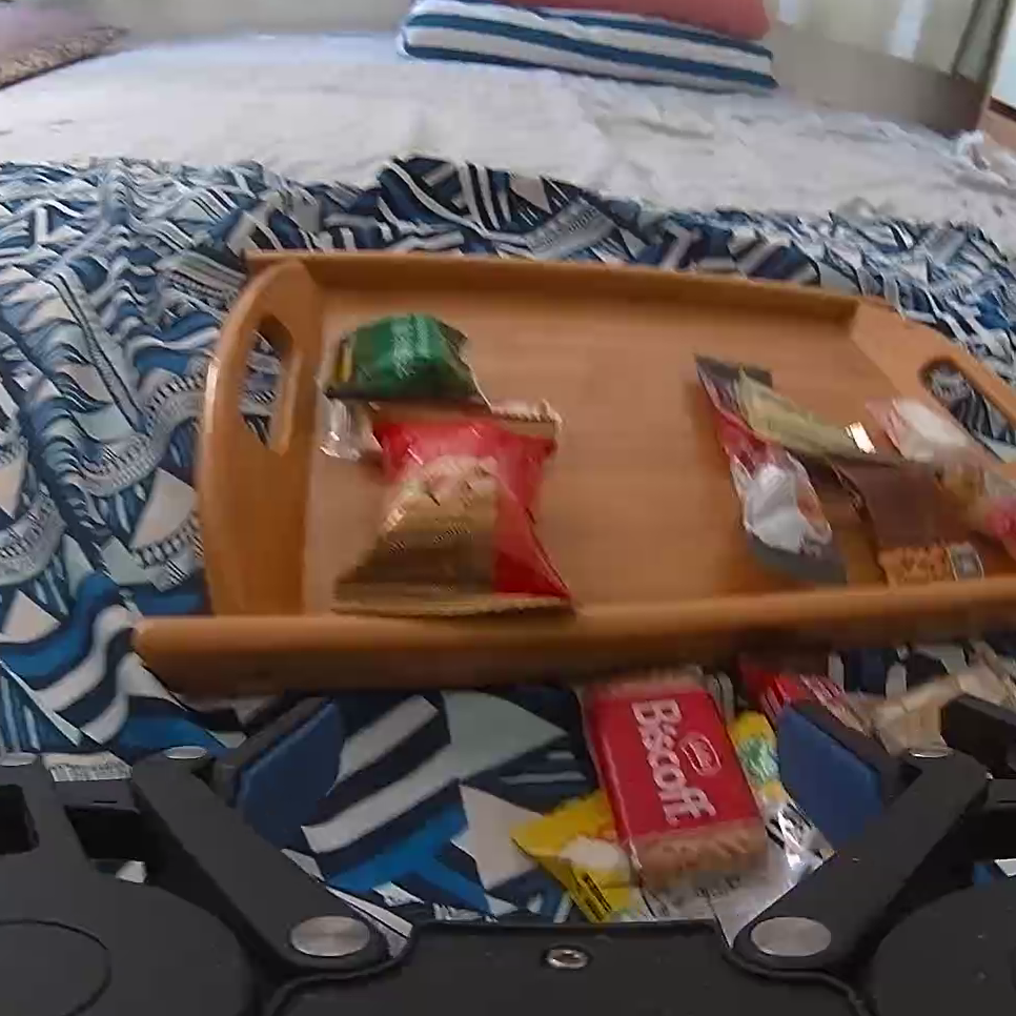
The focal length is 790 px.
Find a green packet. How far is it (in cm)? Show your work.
Position in the image: (402, 349)
Edge pixels: (335, 358), (465, 360)
Size in pixels = sqrt((465 - 335)^2 + (360 - 358)^2) = 130 px
Real size: about 5.1 cm
Distance = focal length * real size / size in pixels = 790 * 5.1 / 130 = 31.0 cm
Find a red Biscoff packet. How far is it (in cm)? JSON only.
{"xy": [675, 791], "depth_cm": 17.8}
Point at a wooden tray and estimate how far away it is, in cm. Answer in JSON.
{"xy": [464, 634], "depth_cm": 20.0}
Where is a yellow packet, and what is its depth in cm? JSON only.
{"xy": [570, 854], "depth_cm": 17.3}
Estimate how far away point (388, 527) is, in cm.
20.7
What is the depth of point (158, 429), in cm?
25.6
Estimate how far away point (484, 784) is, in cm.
19.1
